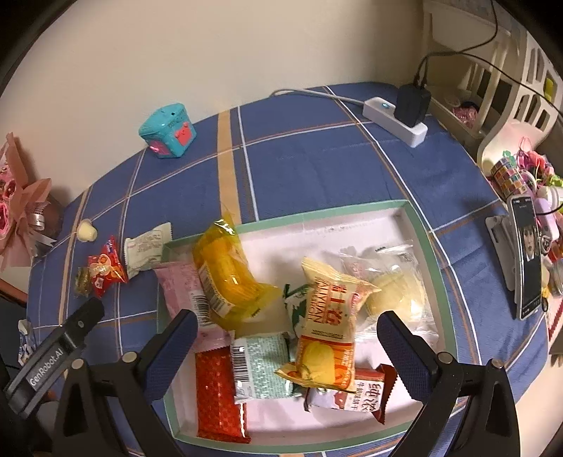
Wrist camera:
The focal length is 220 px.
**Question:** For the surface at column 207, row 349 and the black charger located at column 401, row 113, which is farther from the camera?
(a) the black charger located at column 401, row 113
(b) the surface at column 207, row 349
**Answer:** a

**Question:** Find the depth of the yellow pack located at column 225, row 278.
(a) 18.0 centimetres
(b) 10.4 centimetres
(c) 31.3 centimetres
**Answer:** a

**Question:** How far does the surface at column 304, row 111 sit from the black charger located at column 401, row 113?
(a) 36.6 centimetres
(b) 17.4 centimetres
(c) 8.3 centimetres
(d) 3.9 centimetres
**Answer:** b

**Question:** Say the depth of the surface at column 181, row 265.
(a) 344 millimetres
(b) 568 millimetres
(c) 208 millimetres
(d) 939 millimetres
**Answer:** c

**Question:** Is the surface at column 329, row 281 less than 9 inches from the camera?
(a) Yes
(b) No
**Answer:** a

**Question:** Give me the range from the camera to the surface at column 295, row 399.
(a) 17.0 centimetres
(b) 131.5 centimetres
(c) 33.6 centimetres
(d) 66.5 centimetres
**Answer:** a

